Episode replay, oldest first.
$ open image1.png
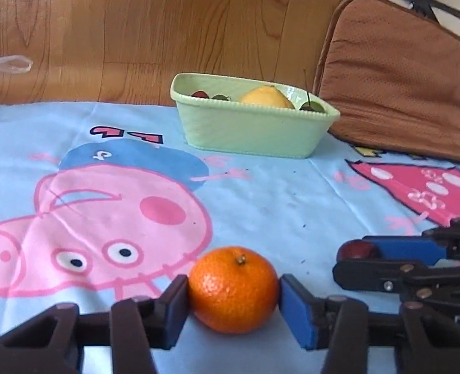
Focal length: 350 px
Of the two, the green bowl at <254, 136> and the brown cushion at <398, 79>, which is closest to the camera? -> The green bowl.
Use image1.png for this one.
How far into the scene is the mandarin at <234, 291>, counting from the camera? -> 13.1 cm.
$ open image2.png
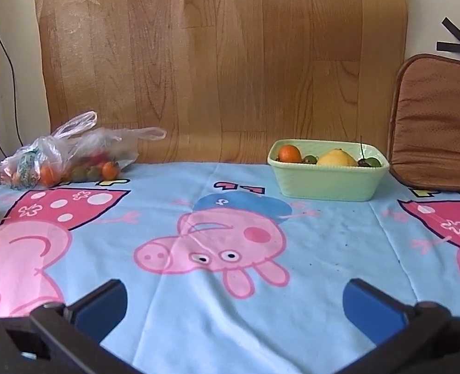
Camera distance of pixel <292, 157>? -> 50.3 cm.
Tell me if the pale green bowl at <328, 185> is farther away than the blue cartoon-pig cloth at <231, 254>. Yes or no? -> Yes.
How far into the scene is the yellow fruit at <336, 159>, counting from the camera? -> 46.1 cm.
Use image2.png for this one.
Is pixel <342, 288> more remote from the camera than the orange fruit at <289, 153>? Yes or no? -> No.
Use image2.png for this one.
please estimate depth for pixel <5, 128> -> 72.9 cm.
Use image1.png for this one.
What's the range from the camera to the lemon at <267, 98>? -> 33.4 cm.
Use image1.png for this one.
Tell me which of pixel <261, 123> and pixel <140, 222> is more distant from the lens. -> Pixel <261, 123>.
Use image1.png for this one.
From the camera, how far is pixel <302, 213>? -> 25.6 cm.
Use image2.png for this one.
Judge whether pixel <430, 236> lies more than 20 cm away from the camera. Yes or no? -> Yes.
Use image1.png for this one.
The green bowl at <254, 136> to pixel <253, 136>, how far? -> 0.1 cm.
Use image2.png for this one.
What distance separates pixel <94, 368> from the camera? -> 6.3 cm.
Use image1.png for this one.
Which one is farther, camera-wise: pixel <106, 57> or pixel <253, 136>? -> Pixel <106, 57>.
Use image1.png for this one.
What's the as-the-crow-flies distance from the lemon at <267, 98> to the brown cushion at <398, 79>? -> 34.7 cm.
